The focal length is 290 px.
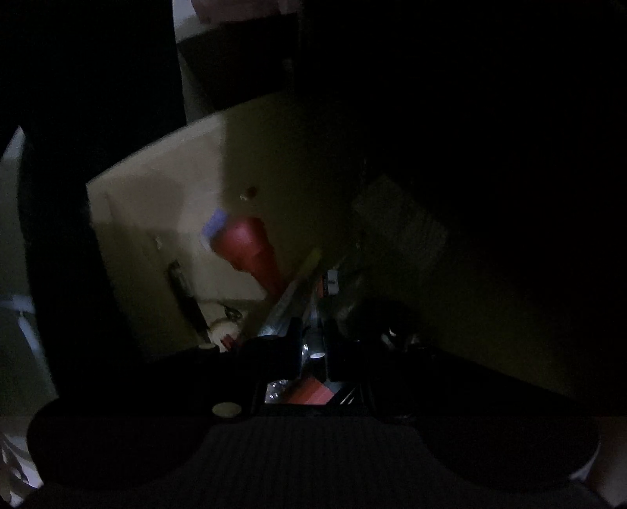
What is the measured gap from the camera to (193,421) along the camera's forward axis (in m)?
0.049

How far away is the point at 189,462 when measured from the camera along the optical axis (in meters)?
0.038
